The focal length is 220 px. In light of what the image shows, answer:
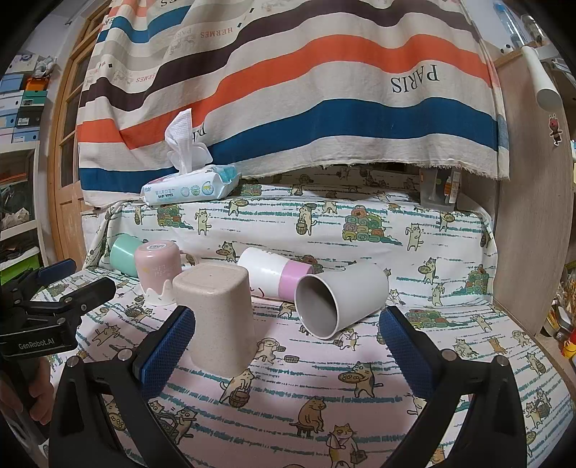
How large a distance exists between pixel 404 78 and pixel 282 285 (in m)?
0.448

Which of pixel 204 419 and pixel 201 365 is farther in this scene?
pixel 201 365

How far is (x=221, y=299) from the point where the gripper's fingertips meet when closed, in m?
0.073

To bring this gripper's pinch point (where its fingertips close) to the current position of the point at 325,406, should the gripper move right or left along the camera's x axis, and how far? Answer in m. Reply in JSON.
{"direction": "right", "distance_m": 0.033}

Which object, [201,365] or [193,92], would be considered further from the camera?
[193,92]

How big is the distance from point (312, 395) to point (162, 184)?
0.456 metres

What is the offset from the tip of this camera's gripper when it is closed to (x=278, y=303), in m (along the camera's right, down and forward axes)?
(-0.017, 0.060, 0.218)

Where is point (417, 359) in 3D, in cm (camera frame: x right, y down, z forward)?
(5.0, 4.5, 6.6)

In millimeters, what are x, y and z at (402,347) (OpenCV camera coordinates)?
(50, 45, 80)

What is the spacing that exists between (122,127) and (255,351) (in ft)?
1.995

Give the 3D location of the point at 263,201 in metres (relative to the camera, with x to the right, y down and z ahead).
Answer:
(-0.045, -0.076, 0.399)

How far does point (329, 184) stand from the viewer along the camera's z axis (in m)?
0.511

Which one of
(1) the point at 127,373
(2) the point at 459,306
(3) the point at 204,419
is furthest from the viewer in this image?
(2) the point at 459,306

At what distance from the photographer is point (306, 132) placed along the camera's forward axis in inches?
14.64

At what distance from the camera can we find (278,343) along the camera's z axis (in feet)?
0.835

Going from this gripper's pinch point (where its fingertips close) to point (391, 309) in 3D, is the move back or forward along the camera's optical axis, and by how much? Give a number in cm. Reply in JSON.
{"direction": "back", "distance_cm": 3.0}

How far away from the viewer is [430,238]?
35.3 cm

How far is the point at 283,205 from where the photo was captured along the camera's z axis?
391 millimetres

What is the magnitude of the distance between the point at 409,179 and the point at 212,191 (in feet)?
1.518

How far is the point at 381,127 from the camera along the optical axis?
33.1 centimetres

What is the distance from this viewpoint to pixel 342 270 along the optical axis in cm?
27.6

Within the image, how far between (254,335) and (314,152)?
30.2 cm

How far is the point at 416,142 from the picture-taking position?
325mm

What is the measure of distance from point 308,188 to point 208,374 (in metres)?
0.403

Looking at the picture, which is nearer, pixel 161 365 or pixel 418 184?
pixel 161 365

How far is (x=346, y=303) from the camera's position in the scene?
0.237m

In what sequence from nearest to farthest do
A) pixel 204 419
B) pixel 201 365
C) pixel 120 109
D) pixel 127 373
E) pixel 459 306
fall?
pixel 127 373, pixel 204 419, pixel 201 365, pixel 459 306, pixel 120 109
